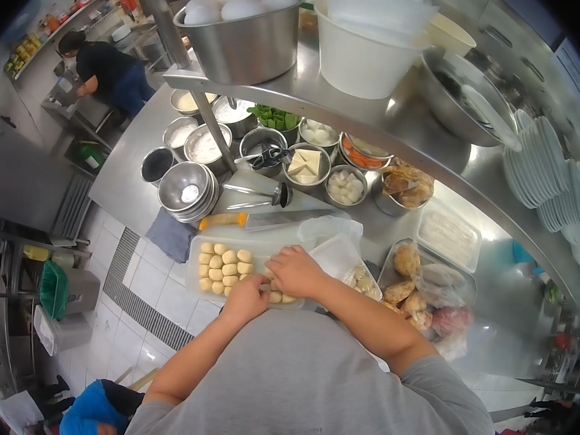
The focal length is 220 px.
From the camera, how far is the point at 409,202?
1.761 feet

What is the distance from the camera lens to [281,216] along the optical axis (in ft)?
2.03

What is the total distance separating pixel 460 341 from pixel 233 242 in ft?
2.47

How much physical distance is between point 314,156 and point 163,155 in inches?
18.91

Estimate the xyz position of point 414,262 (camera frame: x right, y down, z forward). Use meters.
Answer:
(0.341, 0.119, 0.532)

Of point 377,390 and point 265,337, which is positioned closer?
point 377,390

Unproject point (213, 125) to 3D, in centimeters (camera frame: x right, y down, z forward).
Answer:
(-16.5, -20.2, 43.4)

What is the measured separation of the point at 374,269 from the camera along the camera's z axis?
588mm

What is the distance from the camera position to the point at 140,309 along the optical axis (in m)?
1.20

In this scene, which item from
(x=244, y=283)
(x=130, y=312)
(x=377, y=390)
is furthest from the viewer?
(x=130, y=312)

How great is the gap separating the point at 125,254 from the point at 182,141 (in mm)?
1181

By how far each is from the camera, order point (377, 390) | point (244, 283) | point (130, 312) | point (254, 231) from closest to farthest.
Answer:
point (377, 390)
point (244, 283)
point (254, 231)
point (130, 312)

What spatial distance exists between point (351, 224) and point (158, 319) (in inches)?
53.06

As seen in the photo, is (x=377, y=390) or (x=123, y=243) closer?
(x=377, y=390)

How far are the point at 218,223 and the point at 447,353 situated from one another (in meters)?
0.79

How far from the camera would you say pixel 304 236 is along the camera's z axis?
1.891 feet

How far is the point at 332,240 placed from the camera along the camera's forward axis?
58.7 cm

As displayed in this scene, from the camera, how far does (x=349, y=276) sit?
0.56 meters

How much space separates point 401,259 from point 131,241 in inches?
64.92

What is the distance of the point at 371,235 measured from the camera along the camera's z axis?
659 millimetres

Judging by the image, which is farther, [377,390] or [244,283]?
[244,283]

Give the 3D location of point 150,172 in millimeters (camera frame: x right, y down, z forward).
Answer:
(-452, -155, 614)

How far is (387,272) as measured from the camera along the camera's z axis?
59.8 cm
